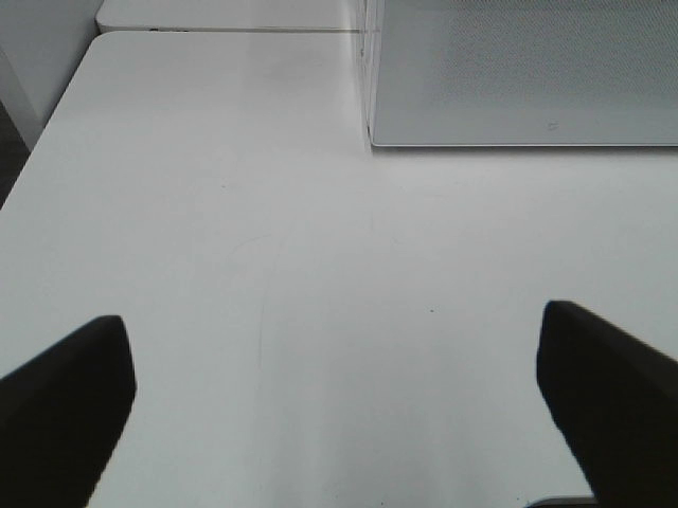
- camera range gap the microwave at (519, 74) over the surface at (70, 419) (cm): 37.0
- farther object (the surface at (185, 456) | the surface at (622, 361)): surface at (185, 456)
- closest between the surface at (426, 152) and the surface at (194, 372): surface at (194, 372)
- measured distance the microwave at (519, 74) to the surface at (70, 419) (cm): 45.9
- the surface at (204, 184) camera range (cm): 50.8
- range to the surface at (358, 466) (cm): 34.4
